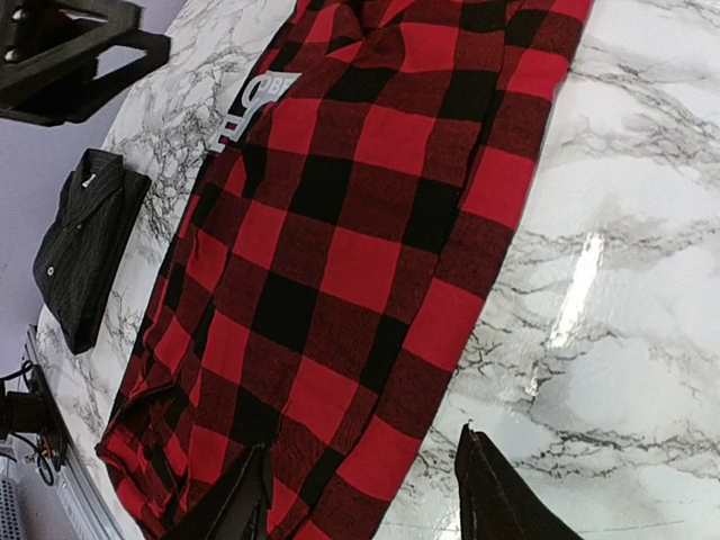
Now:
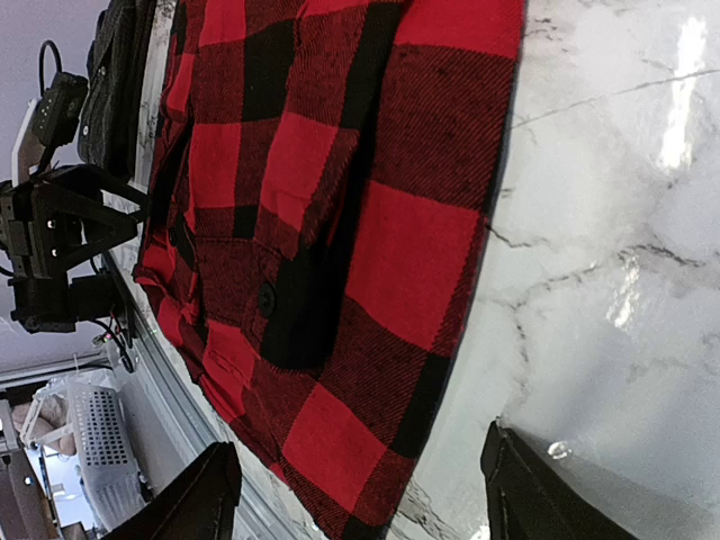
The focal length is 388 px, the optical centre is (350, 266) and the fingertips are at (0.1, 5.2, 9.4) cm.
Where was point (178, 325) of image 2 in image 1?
[139, 508]
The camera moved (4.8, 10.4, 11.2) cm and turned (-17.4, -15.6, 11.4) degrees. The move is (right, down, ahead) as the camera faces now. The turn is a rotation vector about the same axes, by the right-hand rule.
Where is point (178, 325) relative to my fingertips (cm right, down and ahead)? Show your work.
Same point in image 1: (139, 508)
Lens distortion: too large to triangulate
Depth ~ 23.5 cm
Right of the camera ~ -11.3 cm
Down from the camera ~ 3.9 cm
From the fingertips = (right, down, depth) - fingertips = (-11.3, 3.9, 23.5) - (0.1, 5.2, 9.4) = (-11.4, -1.3, 14.1) cm
Is that point where the fingertips would close? no
